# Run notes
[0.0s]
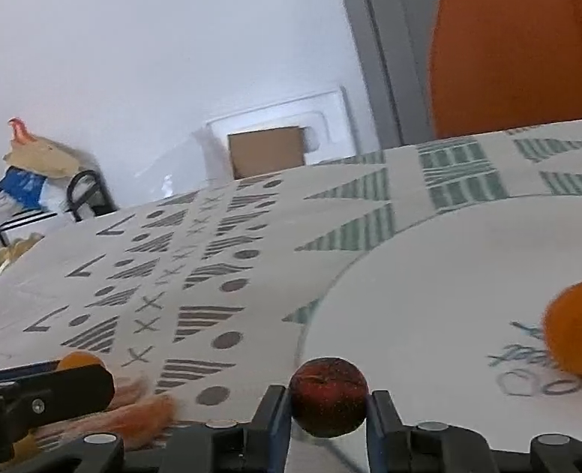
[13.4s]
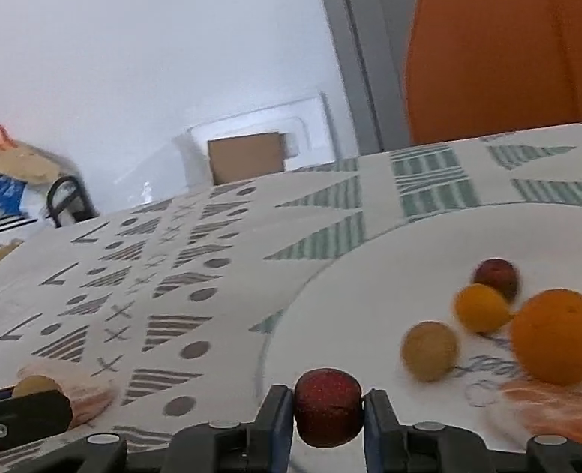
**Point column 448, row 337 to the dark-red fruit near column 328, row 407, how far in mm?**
130

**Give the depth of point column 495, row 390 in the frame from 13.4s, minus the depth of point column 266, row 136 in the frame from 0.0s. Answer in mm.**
-1523

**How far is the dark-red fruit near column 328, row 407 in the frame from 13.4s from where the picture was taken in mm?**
119

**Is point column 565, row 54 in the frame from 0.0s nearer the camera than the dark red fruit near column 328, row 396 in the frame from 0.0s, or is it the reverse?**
dark red fruit near column 328, row 396 in the frame from 0.0s

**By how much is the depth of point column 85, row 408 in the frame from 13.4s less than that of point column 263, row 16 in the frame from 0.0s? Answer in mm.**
1327

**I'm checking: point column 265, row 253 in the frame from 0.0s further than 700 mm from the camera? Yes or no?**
No

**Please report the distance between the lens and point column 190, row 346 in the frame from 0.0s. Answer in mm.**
332

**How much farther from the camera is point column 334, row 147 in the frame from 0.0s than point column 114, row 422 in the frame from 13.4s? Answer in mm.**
1458

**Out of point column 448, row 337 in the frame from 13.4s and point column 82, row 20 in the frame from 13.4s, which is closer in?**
point column 448, row 337 in the frame from 13.4s

